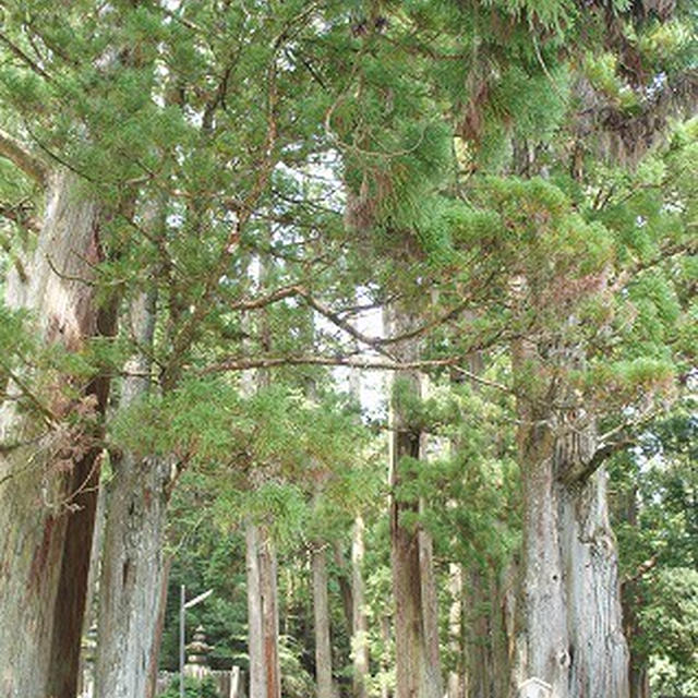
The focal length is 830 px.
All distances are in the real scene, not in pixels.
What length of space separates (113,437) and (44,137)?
1395 millimetres

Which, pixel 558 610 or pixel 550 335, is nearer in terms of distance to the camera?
pixel 550 335

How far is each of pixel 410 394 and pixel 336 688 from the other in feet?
40.1

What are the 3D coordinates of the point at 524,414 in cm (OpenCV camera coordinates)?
(127, 48, 603)

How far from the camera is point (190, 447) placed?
3451mm

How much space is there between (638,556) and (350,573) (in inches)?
302

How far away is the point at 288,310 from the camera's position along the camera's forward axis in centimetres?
452

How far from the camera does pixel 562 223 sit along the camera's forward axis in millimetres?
3406

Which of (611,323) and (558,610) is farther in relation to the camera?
(558,610)

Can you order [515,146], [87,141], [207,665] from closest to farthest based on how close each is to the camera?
[87,141]
[515,146]
[207,665]

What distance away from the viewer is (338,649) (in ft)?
68.0

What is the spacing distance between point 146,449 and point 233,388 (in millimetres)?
461

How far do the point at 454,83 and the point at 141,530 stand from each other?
2546 mm

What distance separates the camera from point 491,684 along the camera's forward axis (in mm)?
12328

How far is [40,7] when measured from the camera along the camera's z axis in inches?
162

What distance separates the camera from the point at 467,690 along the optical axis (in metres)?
13.8

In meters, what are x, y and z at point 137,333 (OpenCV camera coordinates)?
(-1.19, -0.09, 4.70)

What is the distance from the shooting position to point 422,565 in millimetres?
8164

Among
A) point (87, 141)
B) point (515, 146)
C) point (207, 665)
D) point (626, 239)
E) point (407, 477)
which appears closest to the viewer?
point (87, 141)

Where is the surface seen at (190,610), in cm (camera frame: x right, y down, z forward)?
(-370, 609, 1945)

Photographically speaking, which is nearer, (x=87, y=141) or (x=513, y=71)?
(x=513, y=71)

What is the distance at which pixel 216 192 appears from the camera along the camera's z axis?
3.45 meters

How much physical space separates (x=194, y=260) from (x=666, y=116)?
11.6 ft
